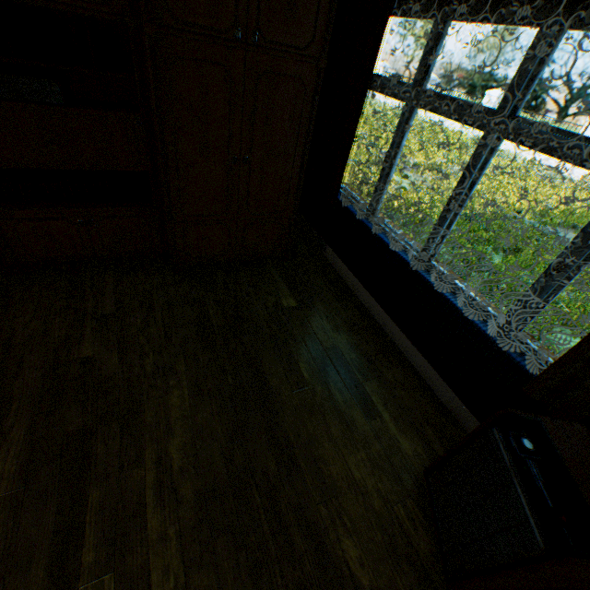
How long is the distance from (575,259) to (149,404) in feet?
9.35

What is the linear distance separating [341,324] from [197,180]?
1.96 metres

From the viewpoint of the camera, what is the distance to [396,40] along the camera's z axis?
50.9 meters

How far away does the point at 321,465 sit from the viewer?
200cm

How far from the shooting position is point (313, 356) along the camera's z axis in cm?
268

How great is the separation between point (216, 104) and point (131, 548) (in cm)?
297

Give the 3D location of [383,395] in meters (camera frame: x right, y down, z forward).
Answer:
(0.75, 0.85, 2.50)

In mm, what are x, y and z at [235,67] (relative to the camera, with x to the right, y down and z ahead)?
(-454, -1736, 2254)

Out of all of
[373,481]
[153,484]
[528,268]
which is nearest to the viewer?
[153,484]

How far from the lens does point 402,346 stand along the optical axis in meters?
2.89

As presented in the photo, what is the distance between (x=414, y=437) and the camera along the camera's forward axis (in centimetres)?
226

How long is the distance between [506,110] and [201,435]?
2932 millimetres

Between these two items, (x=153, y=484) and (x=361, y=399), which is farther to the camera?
(x=361, y=399)

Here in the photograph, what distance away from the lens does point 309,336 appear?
2.86m

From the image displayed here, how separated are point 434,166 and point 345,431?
9.92 m

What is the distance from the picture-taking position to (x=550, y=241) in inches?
288

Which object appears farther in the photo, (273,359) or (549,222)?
(549,222)

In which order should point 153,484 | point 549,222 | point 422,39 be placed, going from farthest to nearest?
point 422,39
point 549,222
point 153,484

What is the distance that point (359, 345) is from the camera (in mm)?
2881

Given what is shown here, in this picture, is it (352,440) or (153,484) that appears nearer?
(153,484)

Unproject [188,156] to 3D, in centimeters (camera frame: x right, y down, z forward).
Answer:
(-91, -119, 253)

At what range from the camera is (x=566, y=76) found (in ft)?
150

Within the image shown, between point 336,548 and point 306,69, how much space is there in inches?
134
